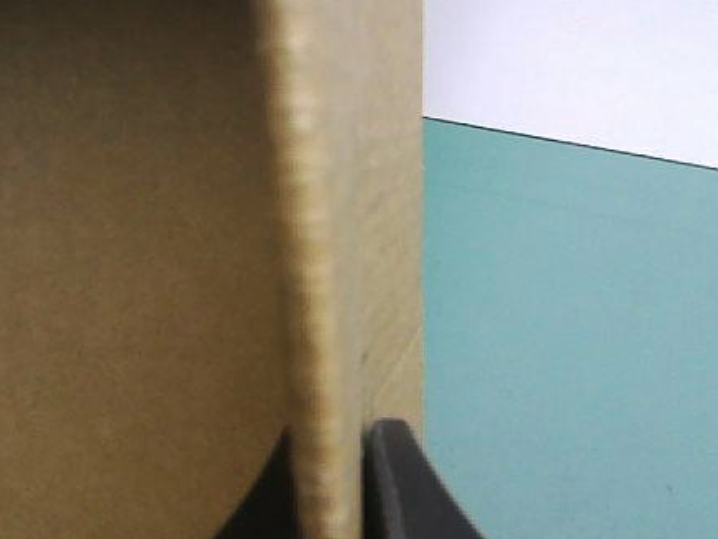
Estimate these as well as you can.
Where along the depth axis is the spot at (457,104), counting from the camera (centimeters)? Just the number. 55.8
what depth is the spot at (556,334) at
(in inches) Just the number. 18.4
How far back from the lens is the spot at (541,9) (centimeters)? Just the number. 59.5
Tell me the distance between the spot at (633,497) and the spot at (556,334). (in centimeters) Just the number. 9.6
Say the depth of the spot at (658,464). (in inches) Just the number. 16.7
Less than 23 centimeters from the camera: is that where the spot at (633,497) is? No
